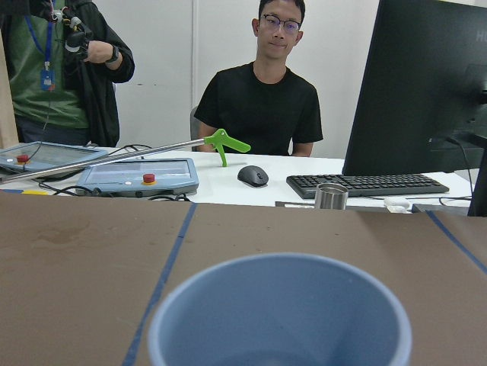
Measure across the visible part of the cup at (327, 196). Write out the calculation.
Actual size ≈ 5.6 cm
Opposite edges: (315, 196), (347, 196)
Size in pixels = 347 - 315 = 32 px
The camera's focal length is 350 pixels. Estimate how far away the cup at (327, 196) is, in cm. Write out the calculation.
Depth = focal length × actual size / size in pixels = 350 × 5.6 / 32 = 61.2 cm
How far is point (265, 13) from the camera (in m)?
1.110
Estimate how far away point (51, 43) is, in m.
1.478
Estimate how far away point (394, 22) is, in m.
0.563
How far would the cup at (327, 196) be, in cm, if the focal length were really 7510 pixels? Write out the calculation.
Depth = focal length × actual size / size in pixels = 7510 × 5.6 / 32 = 1314.2 cm
